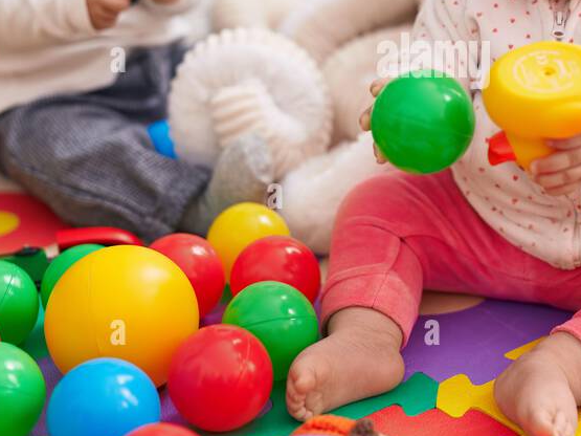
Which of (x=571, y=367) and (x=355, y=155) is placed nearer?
(x=571, y=367)

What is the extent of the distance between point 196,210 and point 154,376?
0.35m

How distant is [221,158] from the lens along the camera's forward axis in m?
1.38

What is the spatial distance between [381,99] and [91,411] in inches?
13.1

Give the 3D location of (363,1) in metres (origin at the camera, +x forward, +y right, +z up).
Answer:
(1.55, 0.09, 0.27)

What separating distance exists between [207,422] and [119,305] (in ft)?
0.41

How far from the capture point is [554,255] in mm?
1130

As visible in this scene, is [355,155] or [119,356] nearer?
[119,356]

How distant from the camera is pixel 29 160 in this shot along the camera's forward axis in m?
1.47

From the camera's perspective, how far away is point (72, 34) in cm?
146

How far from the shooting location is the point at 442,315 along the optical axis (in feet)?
3.94

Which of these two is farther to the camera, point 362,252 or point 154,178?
point 154,178

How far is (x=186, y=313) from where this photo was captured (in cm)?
109

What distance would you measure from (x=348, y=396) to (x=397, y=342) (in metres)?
0.08

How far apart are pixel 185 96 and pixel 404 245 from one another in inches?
15.2

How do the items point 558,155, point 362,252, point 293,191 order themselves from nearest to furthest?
point 558,155 → point 362,252 → point 293,191

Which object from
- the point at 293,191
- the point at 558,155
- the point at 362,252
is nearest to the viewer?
the point at 558,155

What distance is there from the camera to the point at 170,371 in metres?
1.05

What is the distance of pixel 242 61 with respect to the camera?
4.66 feet

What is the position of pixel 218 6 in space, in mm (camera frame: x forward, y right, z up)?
(1738, -101, 293)

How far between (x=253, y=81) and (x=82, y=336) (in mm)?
457

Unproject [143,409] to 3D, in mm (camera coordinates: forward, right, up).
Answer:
(974, -109, -143)

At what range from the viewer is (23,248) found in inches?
51.0
